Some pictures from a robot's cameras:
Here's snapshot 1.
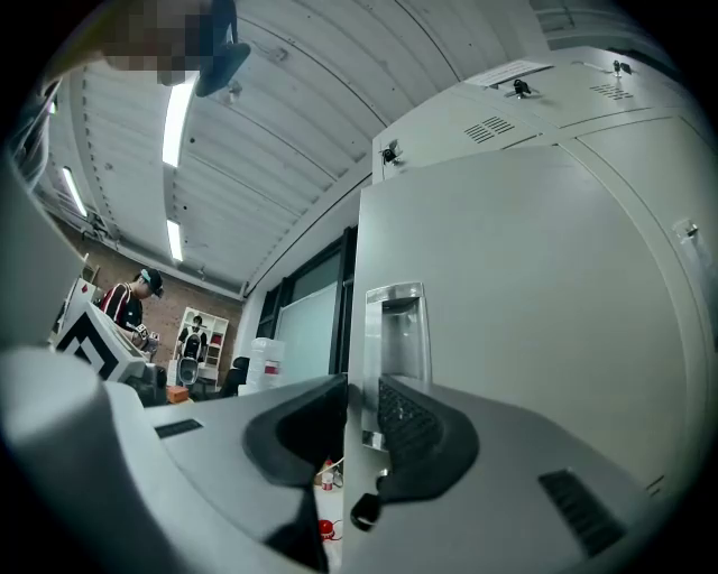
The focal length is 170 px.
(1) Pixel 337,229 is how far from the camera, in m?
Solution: 1.90 meters
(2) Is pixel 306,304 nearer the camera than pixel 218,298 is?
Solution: yes
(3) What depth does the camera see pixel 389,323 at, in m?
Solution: 0.11 meters
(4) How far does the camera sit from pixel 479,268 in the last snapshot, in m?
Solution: 0.10 meters
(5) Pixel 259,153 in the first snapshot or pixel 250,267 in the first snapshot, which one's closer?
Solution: pixel 259,153 in the first snapshot
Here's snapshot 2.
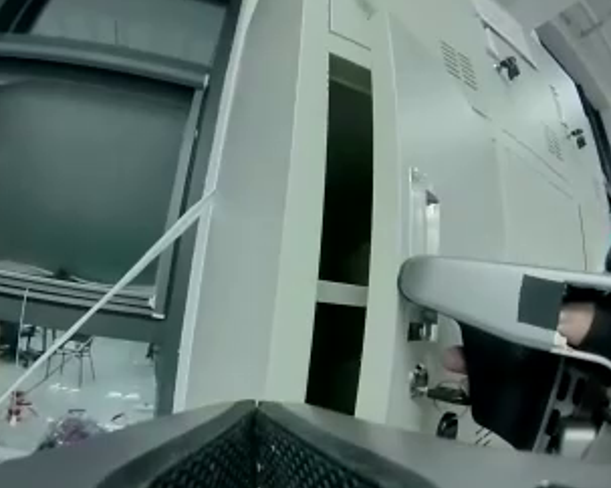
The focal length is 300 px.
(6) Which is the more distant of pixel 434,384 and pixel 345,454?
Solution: pixel 434,384
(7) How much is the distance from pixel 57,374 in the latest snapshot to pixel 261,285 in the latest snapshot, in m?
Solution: 1.15 meters
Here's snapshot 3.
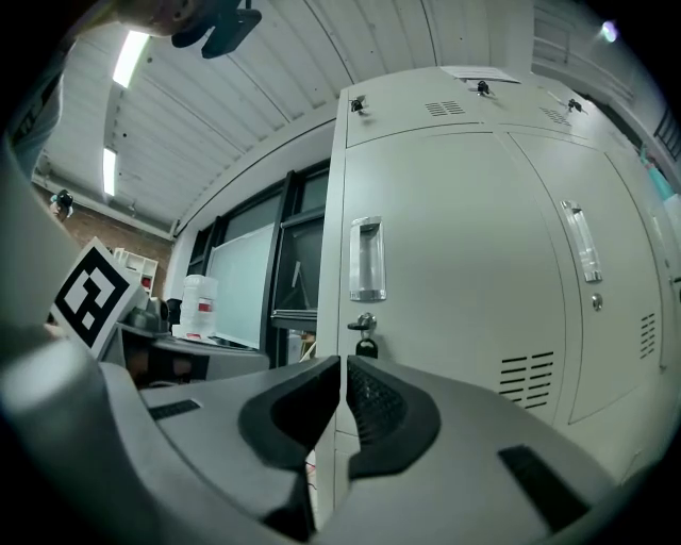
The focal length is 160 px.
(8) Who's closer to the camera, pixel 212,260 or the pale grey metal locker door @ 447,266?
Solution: the pale grey metal locker door @ 447,266
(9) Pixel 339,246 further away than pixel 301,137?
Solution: no
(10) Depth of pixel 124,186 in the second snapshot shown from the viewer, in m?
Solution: 0.89 meters
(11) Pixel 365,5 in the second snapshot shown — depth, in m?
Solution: 0.31 meters
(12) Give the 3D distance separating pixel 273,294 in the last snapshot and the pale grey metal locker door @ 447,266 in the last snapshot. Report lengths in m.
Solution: 1.29 meters
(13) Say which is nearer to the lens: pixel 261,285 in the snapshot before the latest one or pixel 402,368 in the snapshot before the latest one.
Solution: pixel 402,368 in the snapshot before the latest one
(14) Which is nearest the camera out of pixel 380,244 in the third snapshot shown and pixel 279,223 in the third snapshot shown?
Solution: pixel 380,244 in the third snapshot shown
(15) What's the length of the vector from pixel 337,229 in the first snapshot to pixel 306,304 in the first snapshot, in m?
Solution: 1.01 meters
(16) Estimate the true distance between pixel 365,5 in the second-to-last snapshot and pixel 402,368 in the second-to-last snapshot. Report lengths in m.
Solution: 0.38 meters
